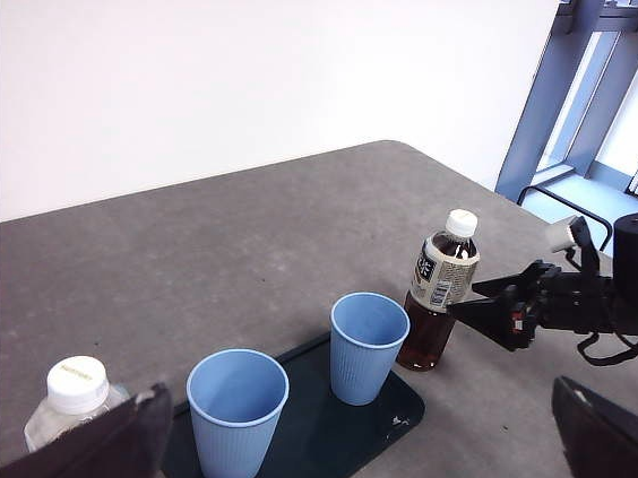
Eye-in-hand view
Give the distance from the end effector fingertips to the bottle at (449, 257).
43.1 centimetres
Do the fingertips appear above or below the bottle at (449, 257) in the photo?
Below
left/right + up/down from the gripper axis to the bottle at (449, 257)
Right by 9.0 centimetres and down by 10.4 centimetres
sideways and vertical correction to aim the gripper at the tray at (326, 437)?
Left by 4.0 centimetres and down by 27.9 centimetres
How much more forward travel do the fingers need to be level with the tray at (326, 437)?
33.7 centimetres
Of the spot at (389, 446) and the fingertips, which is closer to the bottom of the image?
The spot at (389, 446)
